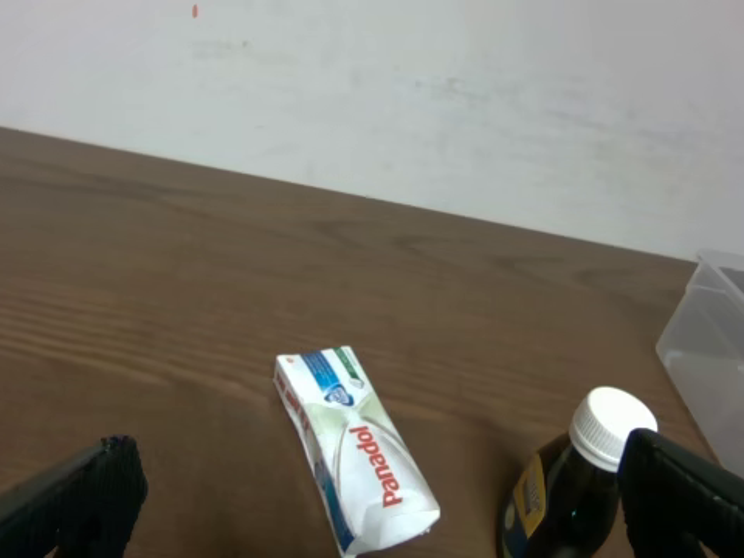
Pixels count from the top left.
Q: One person says the white cap @ column 611, row 425 is left of the white Panadol packet @ column 355, row 451 in the camera view; another says right. Which word did the mistaken person use: right or left?
A: left
Q: If a vertical line swept across the image from left to right, which would it hit last: the white Panadol packet @ column 355, row 451 or the white cap @ column 611, row 425?
A: the white cap
